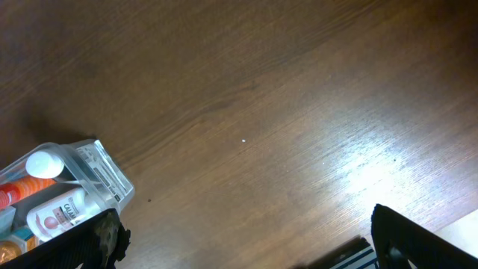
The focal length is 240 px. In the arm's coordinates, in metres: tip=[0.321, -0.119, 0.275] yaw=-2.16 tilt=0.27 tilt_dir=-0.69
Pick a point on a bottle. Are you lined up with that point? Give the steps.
Bottle: pixel (17, 190)
Spot straight below the gripper: (232, 126)
Offset right in the image ≈ -0.271 m
Offset up in the image ≈ -0.071 m
Image right, in the arm's axes = (cos(yaw), sin(yaw)) = (cos(-2.16), sin(-2.16)) = (-0.556, -0.831)
Image up, in the arm's axes = (-sin(yaw), cos(yaw)) = (0.831, -0.556)
Move = offset right * image right + offset up * image up = -0.271 * (-0.556, -0.831) + (-0.071) * (0.831, -0.556) = (0.092, 0.265) m
Goal = tip + move = (0.321, -0.119) + (0.092, 0.265) = (0.413, 0.146) m
Length of the move = sqrt(0.092^2 + 0.265^2) = 0.281 m
Lined up (within 0.02 m)? 0.281 >= 0.02, so no
